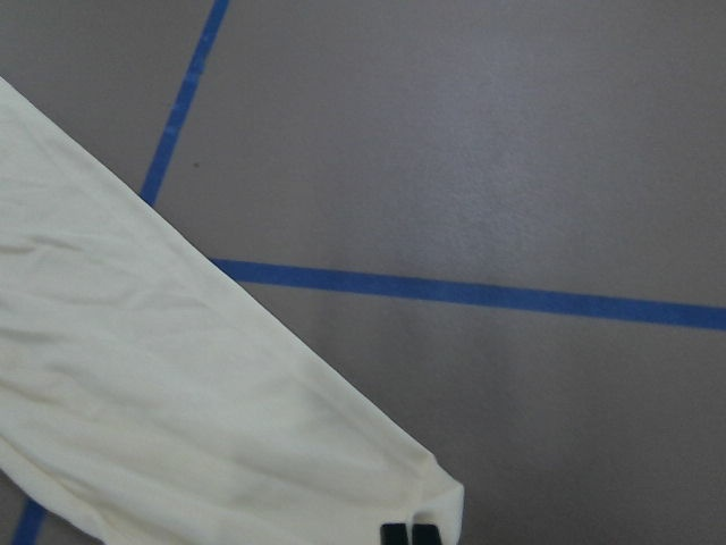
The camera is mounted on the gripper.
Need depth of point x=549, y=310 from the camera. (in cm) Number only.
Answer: 22.6
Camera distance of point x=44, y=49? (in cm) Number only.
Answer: 32.4
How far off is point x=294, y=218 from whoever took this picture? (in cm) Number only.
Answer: 25.7
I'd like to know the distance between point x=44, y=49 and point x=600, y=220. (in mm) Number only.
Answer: 338
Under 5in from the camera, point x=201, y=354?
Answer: no
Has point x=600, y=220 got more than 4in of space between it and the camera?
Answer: yes
